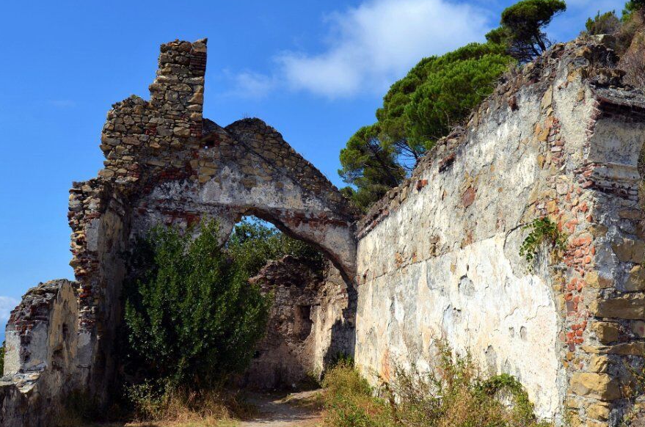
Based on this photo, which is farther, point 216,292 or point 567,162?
point 216,292

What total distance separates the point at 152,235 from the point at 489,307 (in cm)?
744

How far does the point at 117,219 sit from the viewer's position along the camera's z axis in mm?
11297

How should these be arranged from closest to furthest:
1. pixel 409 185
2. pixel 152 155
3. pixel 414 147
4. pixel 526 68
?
pixel 526 68, pixel 409 185, pixel 152 155, pixel 414 147

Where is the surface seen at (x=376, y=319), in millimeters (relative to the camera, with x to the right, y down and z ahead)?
(947, 1845, 10623)

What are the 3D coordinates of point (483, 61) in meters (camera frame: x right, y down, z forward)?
(4.89, -4.61, 18.43)

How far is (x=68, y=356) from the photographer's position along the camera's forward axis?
8828mm

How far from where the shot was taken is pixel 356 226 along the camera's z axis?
13.1 meters

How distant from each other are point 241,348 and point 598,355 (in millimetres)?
7036

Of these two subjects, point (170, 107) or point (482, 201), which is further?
point (170, 107)

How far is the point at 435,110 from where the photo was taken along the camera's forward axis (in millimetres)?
18040

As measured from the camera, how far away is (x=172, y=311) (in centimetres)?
996

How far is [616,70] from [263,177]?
9.06m

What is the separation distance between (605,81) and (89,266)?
26.9 feet

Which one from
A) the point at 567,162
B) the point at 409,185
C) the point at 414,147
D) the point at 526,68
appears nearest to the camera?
the point at 567,162

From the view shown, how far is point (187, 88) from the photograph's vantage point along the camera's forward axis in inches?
507

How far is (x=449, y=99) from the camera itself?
698 inches

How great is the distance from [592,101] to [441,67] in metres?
17.9

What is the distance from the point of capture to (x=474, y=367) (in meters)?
6.08

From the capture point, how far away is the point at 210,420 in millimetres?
9141

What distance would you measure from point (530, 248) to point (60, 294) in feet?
19.7

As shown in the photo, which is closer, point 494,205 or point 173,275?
point 494,205

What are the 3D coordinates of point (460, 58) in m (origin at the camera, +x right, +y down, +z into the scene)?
(5.11, -5.75, 22.47)
